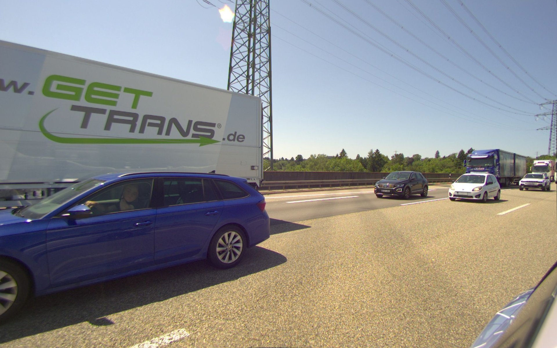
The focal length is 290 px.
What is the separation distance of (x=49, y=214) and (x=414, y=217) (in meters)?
9.45

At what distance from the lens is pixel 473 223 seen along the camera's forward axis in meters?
8.21

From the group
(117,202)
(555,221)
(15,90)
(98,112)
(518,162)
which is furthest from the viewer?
(518,162)

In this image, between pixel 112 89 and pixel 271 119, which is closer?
pixel 112 89

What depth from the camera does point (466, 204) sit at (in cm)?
1306

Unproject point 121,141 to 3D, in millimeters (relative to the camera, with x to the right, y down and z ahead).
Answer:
(-3319, -600, 6232)

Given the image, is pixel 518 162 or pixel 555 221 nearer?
pixel 555 221

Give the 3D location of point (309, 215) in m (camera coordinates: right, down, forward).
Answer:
(1.14, 1.43, 9.51)

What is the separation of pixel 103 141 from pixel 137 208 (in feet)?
10.6

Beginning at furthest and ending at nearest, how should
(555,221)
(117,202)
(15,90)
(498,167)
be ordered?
(498,167) > (555,221) > (15,90) > (117,202)

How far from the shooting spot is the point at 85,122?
5.80 m

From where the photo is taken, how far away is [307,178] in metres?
23.3

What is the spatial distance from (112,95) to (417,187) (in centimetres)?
1575

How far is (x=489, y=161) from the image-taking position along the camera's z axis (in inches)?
1197

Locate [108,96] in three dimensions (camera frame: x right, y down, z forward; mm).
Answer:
(-3496, -1504, 6051)

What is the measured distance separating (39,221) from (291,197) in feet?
45.3

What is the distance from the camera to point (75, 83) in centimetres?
572

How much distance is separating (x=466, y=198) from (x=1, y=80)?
1911cm

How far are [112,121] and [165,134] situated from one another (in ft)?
3.72

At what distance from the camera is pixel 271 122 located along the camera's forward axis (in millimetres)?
50017

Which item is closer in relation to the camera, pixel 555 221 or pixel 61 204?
pixel 61 204

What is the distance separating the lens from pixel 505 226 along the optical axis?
7.94 m

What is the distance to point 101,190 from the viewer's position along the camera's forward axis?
3.43 meters
